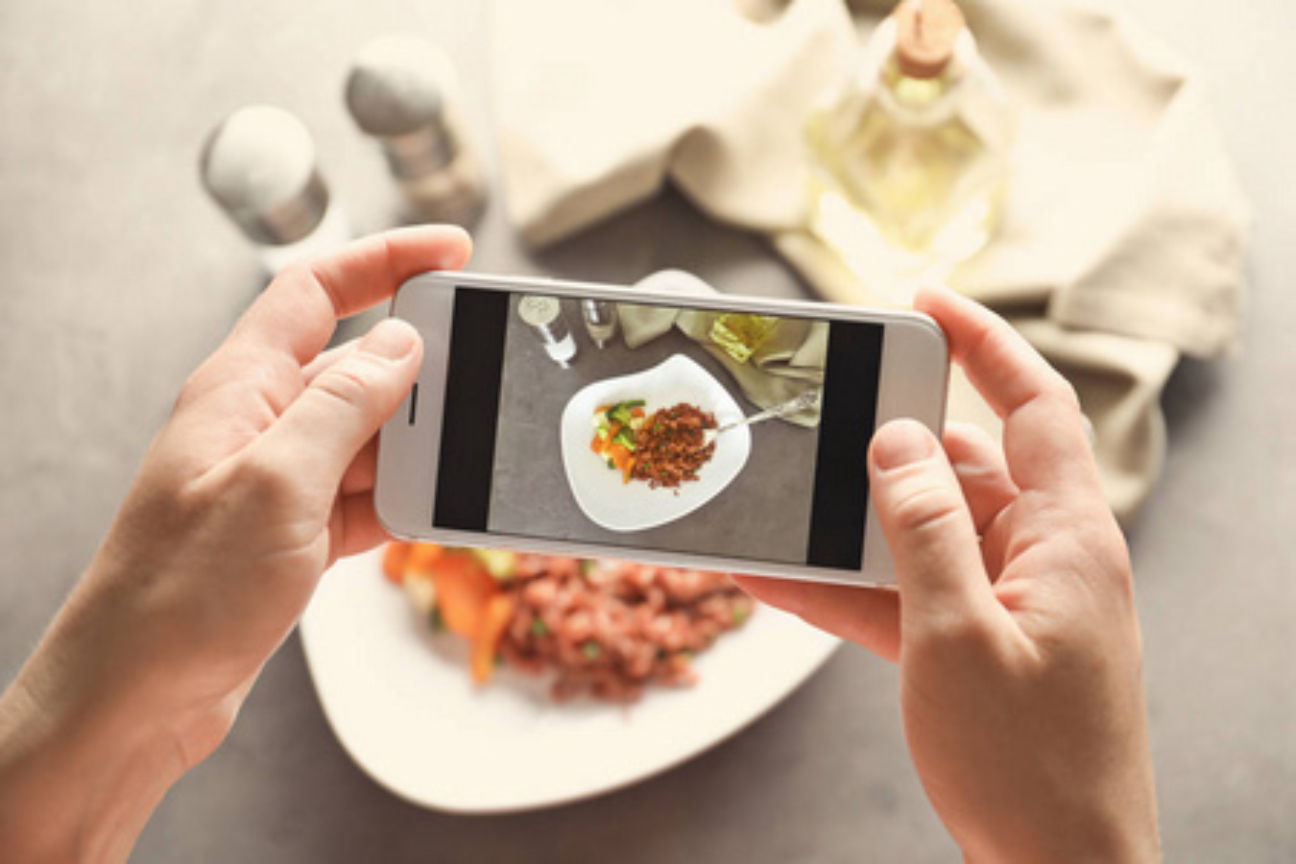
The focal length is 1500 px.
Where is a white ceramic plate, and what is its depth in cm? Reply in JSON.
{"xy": [514, 709], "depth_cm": 69.7}
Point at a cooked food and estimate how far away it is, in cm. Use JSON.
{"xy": [571, 614], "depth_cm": 70.5}
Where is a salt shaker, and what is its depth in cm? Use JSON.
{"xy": [419, 128], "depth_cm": 68.9}
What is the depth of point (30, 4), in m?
0.81
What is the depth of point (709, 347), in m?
0.58
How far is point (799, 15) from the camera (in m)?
0.73
